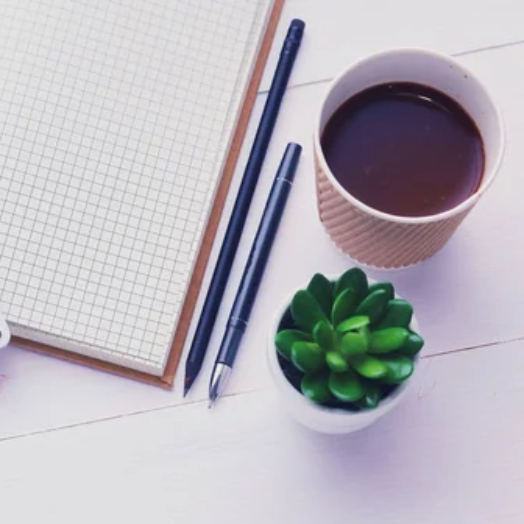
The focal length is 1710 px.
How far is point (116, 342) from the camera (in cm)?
76.6
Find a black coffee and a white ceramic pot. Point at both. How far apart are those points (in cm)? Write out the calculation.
Black coffee: at (404, 150), depth ≈ 72.8 cm
White ceramic pot: at (323, 412), depth ≈ 71.0 cm
Difference in the image plane ≈ 11.7 cm
Depth difference = 72.8 - 71.0 = 1.8 cm
Straight-line distance = sqrt(difference in the image plane^2 + depth difference^2) = sqrt(11.7^2 + 1.8^2) = 11.8 cm
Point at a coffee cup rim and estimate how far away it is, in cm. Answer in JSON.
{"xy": [400, 217], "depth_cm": 70.1}
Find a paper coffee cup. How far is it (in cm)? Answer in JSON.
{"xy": [379, 225], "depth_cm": 70.7}
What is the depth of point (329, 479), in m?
0.764
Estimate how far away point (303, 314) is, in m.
0.697
